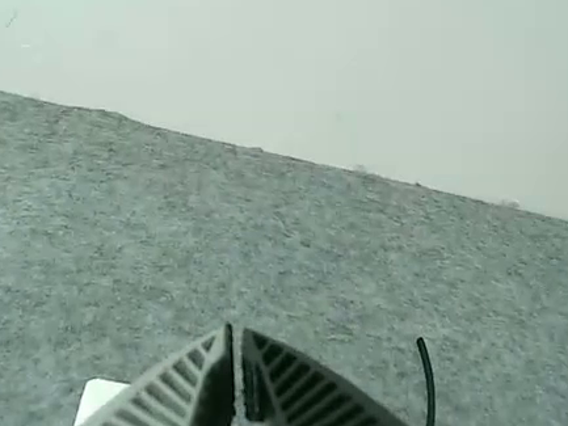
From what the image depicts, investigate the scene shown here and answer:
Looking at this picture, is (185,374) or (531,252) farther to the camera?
(531,252)

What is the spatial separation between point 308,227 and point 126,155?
0.128 meters

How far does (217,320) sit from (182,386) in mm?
185

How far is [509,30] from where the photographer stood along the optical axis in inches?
15.33

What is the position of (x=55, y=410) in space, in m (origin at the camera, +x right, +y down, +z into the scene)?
(-0.087, 0.076, 0.226)

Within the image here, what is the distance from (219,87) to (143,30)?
61 mm

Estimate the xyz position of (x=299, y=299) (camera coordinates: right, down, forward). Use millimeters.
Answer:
(8, 46, 314)

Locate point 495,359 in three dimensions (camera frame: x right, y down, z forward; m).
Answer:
(0.112, 0.078, 0.310)

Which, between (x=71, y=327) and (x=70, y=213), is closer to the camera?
(x=71, y=327)

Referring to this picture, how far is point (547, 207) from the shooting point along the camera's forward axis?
1.523 ft

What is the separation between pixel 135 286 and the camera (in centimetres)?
29.2

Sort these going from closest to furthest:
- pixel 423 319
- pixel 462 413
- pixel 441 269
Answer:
1. pixel 462 413
2. pixel 423 319
3. pixel 441 269

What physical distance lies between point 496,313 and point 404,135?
0.150 m

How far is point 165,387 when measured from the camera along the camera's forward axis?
103 millimetres

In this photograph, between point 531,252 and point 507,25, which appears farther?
point 531,252

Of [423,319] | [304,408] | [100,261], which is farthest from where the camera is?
[423,319]

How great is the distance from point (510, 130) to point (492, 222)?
0.067 meters

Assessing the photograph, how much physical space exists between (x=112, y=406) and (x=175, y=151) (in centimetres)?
32.5

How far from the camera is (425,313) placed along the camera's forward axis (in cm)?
32.9

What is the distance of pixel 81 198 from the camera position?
1.113ft

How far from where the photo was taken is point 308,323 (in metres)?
0.300

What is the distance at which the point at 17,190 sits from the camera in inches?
13.07

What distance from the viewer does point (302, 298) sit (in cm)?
31.5
